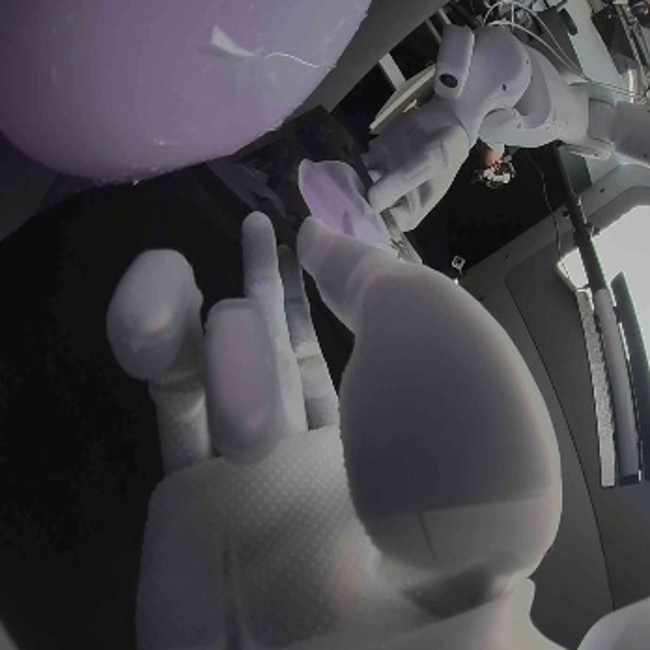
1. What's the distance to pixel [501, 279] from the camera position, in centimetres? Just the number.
206.9
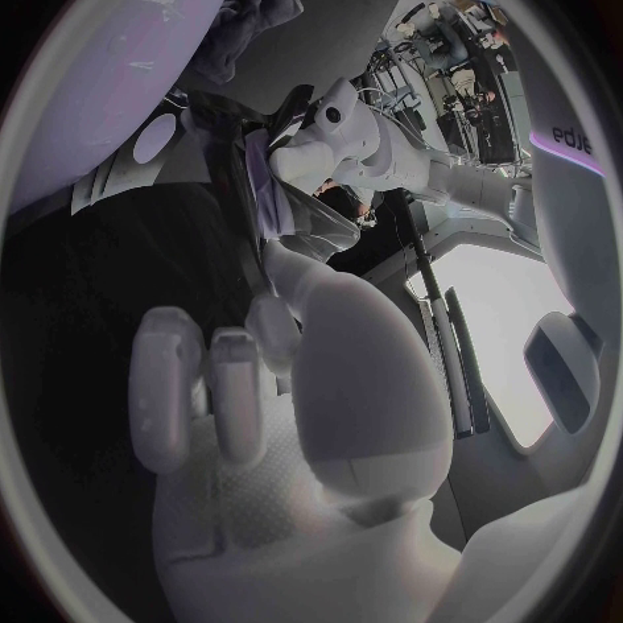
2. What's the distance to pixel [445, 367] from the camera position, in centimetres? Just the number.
42.9
